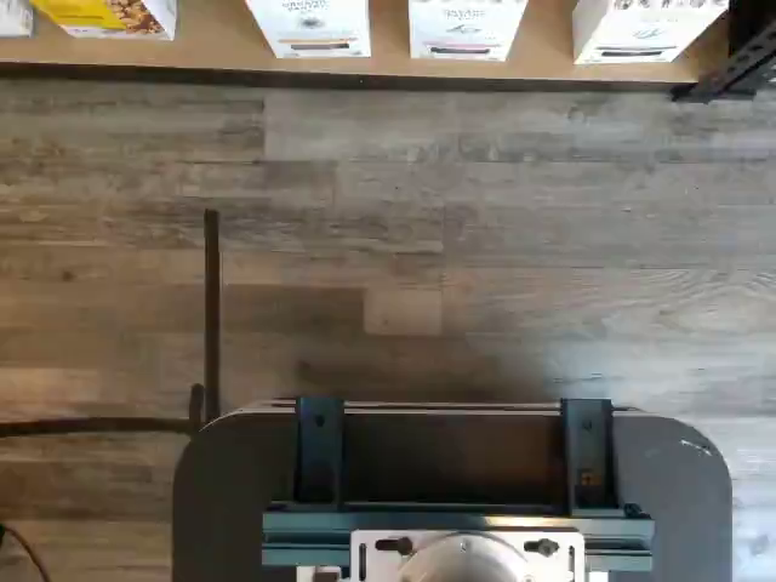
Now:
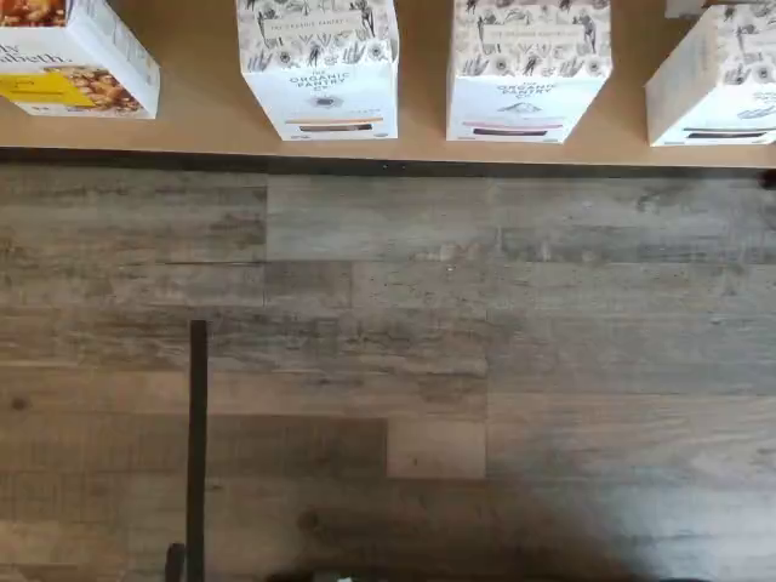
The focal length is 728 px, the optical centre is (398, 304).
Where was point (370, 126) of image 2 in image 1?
[347, 45]
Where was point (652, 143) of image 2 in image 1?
[576, 61]
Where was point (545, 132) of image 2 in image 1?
[487, 51]
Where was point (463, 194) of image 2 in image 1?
[426, 105]
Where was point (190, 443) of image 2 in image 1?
[207, 307]
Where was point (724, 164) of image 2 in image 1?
[634, 79]
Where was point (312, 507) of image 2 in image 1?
[304, 357]
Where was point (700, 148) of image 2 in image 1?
[616, 65]
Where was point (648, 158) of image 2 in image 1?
[573, 73]
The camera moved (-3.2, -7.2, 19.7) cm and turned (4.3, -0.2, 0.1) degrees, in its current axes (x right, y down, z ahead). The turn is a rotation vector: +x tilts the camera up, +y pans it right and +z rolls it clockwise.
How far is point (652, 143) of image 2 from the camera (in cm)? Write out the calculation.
Same point in image 1: (576, 61)
Lens distortion: small
Without the rotation = (576, 61) rotated by (-4.3, 0.2, -0.1) degrees = (574, 120)
Disparity in x = 574 − 652 = -78 px
Pixels from centre = 574 − 398 = 176 px
Depth = (focal length × move right − pixels from centre × move ahead) ÷ disparity = (728 × (-3.2) − 176 × 19.7) ÷ (-78) = (-2329.6 − 3467.2) ÷ (-78) = -5796.8 ÷ (-78) = 74.3 cm
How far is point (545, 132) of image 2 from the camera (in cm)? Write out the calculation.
Same point in image 1: (487, 51)
Lens distortion: small
Without the rotation = (487, 51) rotated by (-4.3, 0.2, -0.1) degrees = (487, 111)
Disparity in x = 487 − 545 = -58 px
Pixels from centre = 487 − 398 = 89 px
Depth = (focal length × move right − pixels from centre × move ahead) ÷ disparity = (728 × (-3.2) − 89 × 19.7) ÷ (-58) = (-2329.6 − 1753.3) ÷ (-58) = -4082.9 ÷ (-58) = 70.4 cm
